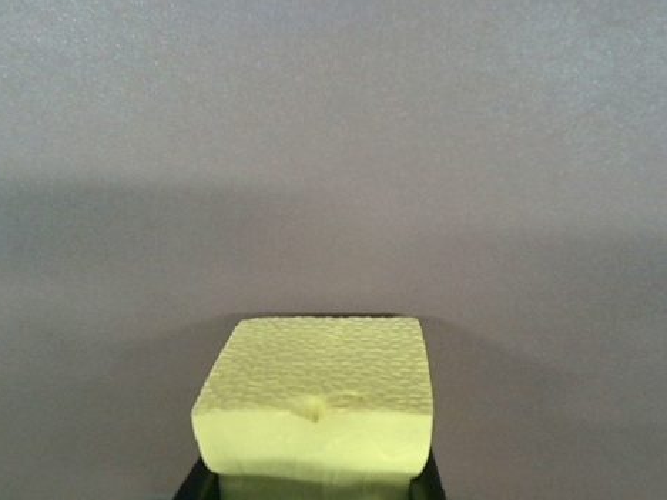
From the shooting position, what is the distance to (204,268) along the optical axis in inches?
7.53

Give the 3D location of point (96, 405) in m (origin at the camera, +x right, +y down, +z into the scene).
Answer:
(-0.088, 0.058, 0.206)

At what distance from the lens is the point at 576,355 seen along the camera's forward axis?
18.6 centimetres

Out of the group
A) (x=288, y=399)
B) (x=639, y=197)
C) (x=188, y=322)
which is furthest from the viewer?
(x=188, y=322)

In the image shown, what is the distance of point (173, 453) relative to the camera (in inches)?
8.16

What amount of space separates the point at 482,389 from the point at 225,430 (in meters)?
0.101

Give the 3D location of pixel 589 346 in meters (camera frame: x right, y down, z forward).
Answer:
(0.088, 0.033, 0.186)

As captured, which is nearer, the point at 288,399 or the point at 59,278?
the point at 288,399

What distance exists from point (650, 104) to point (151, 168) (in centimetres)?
16.0

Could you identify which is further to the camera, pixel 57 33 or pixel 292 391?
pixel 57 33

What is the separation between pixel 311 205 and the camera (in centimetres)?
18.4

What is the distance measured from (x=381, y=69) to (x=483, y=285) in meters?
0.078

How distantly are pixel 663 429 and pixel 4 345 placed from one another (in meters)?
0.240

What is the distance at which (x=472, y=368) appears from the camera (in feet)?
0.625

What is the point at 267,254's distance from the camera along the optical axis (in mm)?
188

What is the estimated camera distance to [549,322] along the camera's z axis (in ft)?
0.607

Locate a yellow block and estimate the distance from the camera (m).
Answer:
(317, 422), 0.127 m

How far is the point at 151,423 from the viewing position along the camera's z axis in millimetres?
205
